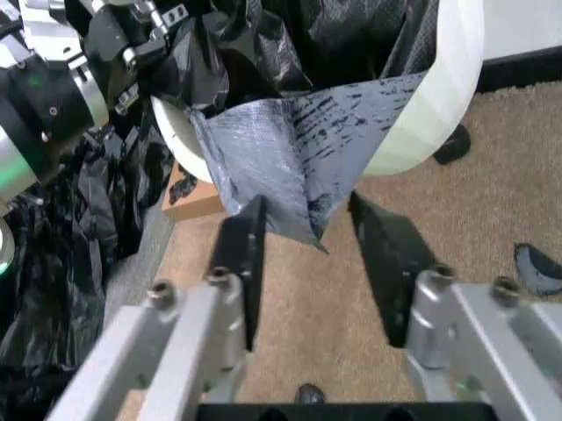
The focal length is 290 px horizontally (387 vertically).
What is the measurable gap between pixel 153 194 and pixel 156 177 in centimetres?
5.1

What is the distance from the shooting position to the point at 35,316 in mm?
822

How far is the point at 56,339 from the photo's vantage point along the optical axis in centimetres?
83.4

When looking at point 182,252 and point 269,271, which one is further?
point 182,252

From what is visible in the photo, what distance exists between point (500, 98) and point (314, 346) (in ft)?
1.580

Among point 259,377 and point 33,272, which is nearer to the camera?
point 259,377

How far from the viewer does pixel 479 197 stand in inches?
18.67

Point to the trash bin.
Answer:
(439,96)

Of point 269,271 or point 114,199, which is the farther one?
point 114,199

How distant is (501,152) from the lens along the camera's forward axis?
0.485m

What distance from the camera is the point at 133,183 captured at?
3.284ft

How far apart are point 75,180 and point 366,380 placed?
106.5cm

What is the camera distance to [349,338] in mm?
505

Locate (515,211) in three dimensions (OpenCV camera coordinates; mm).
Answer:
(367, -1, 442)

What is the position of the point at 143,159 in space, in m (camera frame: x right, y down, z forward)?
(-0.456, -0.135, 0.966)

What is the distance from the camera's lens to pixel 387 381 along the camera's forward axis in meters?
0.451

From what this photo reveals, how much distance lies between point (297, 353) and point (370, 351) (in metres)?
0.136

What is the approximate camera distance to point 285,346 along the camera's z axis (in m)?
0.558
